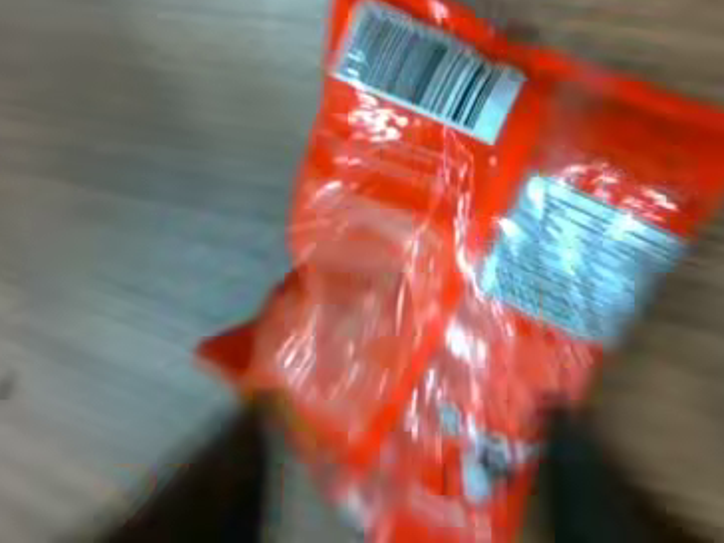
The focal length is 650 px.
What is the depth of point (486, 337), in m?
0.154
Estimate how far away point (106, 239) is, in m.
0.238
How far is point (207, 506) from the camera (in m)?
0.061
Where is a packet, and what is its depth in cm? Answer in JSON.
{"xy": [516, 181], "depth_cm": 14.4}
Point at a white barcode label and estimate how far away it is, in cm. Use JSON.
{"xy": [404, 62], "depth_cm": 14.7}
